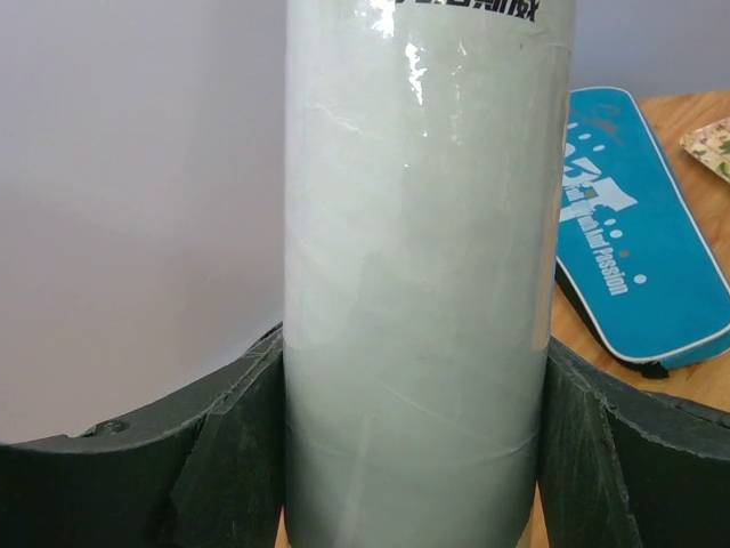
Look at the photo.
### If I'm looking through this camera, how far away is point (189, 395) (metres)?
0.10 m.

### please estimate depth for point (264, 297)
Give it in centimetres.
73 cm.

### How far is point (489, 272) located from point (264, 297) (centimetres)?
66 cm.

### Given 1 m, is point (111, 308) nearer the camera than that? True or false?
True.

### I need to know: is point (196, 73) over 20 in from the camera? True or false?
True.

